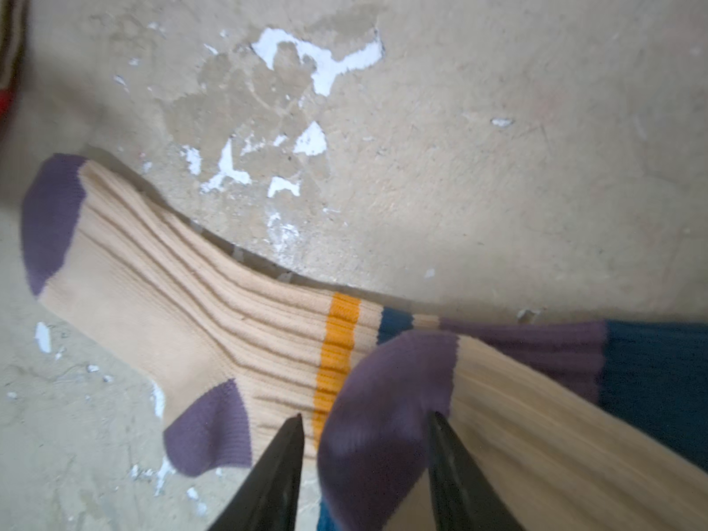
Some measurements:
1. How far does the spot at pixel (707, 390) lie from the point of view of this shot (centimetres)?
Depth: 8.8 cm.
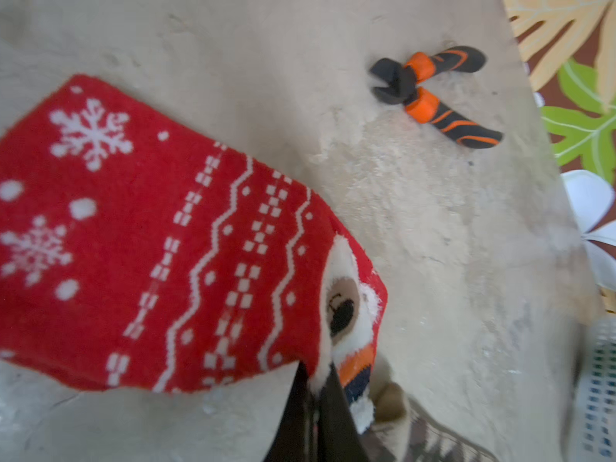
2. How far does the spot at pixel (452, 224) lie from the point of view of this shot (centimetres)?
Depth: 21.8 cm.
